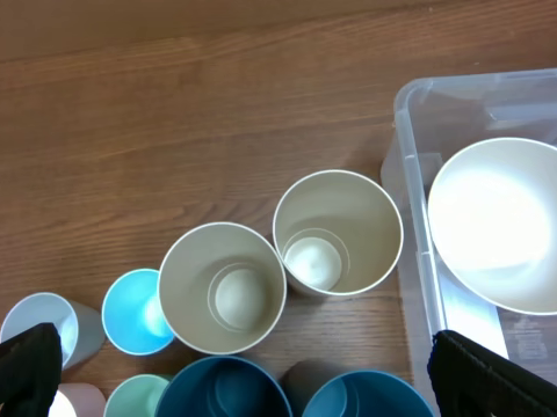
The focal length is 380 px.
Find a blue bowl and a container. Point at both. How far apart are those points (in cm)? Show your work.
Blue bowl: at (135, 324), depth ≈ 37.3 cm
Container: at (552, 105), depth ≈ 34.8 cm
Offset across the image ≈ 44.9 cm
Depth offset = 37.3 − 34.8 = 2.5 cm
Total distance = √(offset across the image² + depth offset²) = √(44.9² + 2.5²) = 45.0 cm
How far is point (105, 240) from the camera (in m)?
0.46
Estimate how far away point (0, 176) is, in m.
0.49
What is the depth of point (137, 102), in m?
0.51
